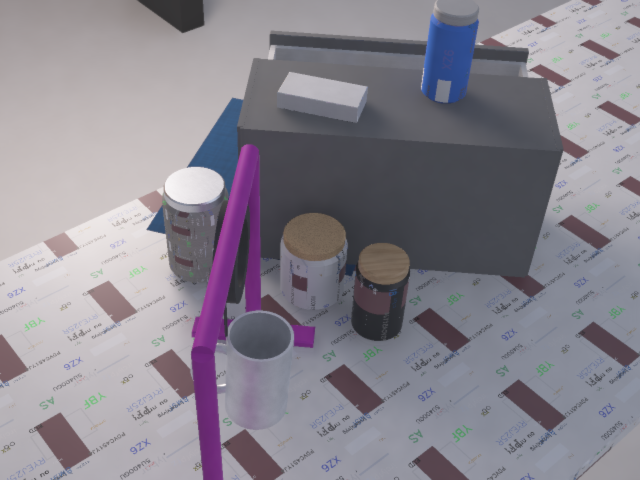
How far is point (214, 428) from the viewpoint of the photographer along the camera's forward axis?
30.93 inches

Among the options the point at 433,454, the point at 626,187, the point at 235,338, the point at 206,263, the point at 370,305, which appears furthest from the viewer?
the point at 626,187

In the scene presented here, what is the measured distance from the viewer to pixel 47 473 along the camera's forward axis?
0.98 meters

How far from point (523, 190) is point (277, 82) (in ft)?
1.18

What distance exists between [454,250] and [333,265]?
0.19 m

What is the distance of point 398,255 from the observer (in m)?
1.08

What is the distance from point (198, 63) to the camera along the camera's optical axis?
3195mm

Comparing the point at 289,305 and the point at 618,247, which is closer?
the point at 289,305

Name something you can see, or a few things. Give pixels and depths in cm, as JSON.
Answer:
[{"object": "jar", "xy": [192, 220], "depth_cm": 111.8}]

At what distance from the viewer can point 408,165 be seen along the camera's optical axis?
1116mm

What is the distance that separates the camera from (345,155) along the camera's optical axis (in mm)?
1112

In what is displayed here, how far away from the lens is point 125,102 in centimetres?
299.0

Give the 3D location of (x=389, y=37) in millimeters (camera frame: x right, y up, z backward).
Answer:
(274, 797, -3389)

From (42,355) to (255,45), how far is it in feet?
7.82

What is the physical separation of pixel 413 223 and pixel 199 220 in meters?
0.29

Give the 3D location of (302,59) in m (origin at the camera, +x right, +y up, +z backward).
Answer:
(-0.027, 0.274, -1.308)

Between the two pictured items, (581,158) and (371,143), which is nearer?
(371,143)

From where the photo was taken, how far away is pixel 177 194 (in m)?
1.12
